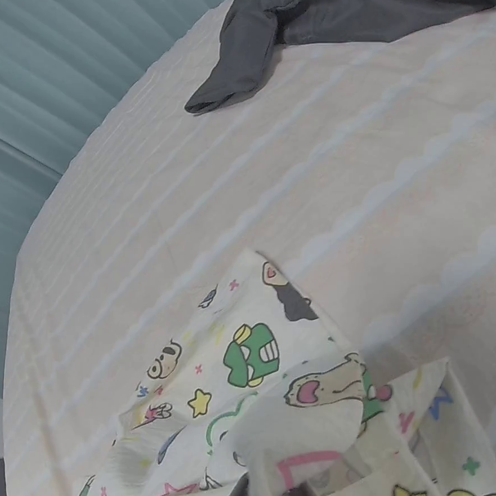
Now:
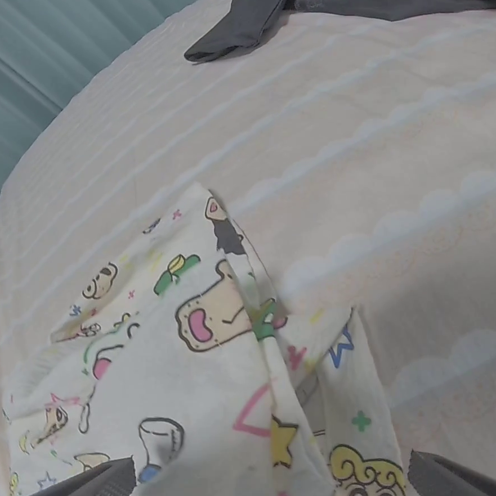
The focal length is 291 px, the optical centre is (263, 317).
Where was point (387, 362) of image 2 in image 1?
[480, 405]
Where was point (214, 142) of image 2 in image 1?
[247, 199]
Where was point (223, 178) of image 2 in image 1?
[269, 237]
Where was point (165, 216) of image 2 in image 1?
[221, 287]
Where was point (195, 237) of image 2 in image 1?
[257, 305]
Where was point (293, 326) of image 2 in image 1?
[398, 395]
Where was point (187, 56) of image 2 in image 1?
[188, 108]
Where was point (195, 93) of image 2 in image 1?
[207, 147]
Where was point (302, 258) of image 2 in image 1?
[377, 315]
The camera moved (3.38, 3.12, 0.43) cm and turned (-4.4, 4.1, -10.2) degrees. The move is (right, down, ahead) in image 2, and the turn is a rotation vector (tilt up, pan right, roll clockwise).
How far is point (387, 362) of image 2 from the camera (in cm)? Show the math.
In image 1: (480, 405)
Lens distortion: too large to triangulate
Depth ≈ 12.9 cm
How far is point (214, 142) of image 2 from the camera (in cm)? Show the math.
In image 1: (247, 199)
Lens distortion: too large to triangulate
Depth ≈ 24.5 cm
